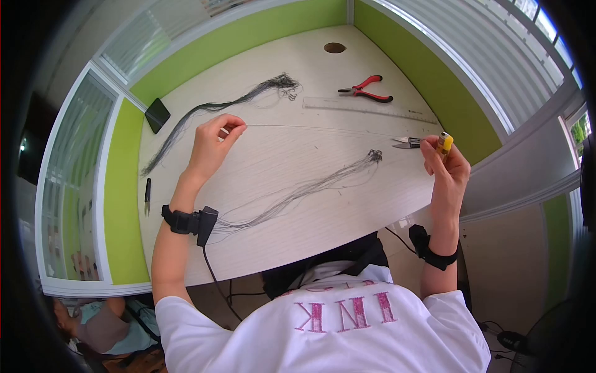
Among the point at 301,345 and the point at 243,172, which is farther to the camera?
the point at 243,172

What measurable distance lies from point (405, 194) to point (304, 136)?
0.223 m

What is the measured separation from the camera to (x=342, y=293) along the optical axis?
24.2 cm

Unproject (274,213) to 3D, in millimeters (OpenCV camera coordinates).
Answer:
(-58, 54, 332)

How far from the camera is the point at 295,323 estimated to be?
0.191 meters

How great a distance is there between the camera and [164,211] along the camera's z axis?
0.847 ft

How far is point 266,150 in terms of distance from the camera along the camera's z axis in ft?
1.190

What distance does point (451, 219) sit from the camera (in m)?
0.200

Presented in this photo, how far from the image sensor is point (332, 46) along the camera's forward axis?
435 millimetres

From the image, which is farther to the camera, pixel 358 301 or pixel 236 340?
pixel 358 301

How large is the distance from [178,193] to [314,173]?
23.9cm

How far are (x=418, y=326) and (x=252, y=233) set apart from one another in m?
0.301

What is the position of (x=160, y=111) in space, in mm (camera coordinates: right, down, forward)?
(-467, -231, 447)

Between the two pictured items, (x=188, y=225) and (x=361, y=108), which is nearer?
(x=188, y=225)

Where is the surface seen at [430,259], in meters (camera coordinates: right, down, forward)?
(0.216, 0.131, 0.261)

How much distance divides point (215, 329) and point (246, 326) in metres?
0.048

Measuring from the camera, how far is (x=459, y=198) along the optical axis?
0.189 m

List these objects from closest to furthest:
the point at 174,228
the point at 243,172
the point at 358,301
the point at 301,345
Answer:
the point at 301,345 → the point at 358,301 → the point at 174,228 → the point at 243,172

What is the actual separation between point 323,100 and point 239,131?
0.193 m

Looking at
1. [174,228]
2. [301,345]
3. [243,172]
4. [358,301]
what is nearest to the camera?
[301,345]

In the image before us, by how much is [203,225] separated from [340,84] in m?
0.405

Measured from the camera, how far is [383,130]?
0.351 metres

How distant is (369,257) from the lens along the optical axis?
0.464 metres
